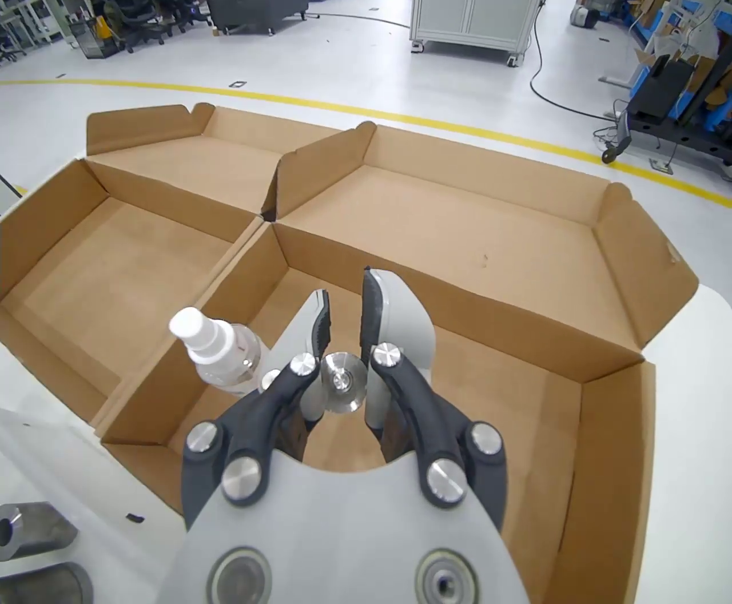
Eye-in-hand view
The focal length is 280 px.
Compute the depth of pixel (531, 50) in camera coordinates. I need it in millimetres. 2222 millimetres.
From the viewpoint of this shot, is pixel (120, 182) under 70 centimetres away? Yes.
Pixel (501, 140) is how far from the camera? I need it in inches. 58.8 inches.
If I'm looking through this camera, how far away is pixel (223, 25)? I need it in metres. 2.804 metres.
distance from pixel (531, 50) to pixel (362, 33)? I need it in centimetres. 159.5 centimetres.
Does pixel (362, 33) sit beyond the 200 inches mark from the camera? No.
